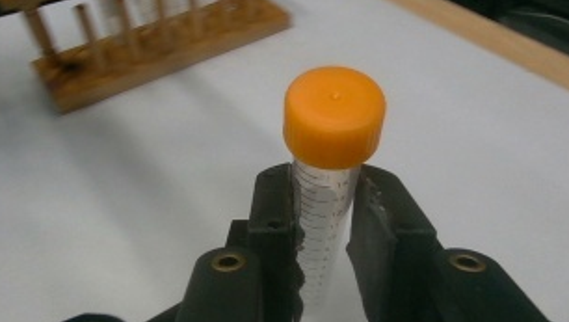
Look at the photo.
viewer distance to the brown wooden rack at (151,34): 38.5 cm
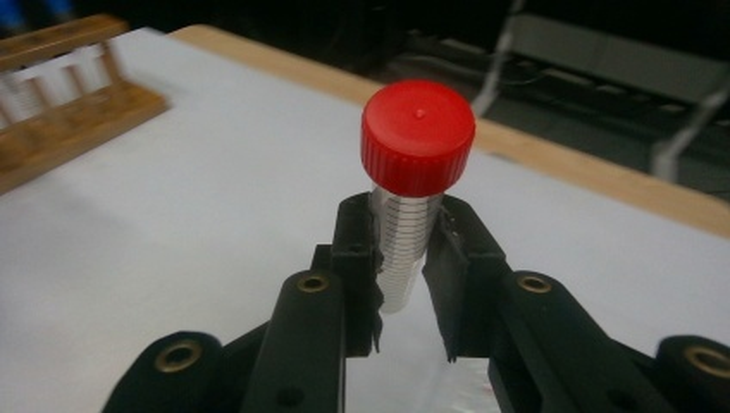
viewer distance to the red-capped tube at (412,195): 6.4 cm
